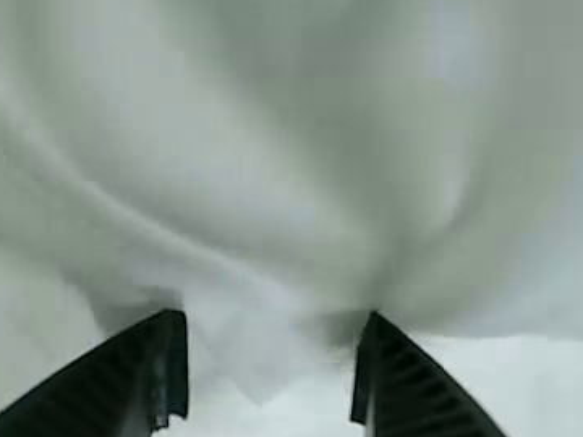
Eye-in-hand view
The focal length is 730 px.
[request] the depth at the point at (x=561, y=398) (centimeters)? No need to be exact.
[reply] approx. 14 centimeters
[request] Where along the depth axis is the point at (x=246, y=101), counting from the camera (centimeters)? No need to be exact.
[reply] approx. 12 centimeters
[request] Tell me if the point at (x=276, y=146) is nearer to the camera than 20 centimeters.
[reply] yes
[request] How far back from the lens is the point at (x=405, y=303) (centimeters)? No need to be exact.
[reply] approx. 13 centimeters
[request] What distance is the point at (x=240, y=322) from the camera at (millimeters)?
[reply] approx. 127 millimeters
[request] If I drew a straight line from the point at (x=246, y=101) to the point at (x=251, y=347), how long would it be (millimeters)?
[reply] approx. 43 millimeters
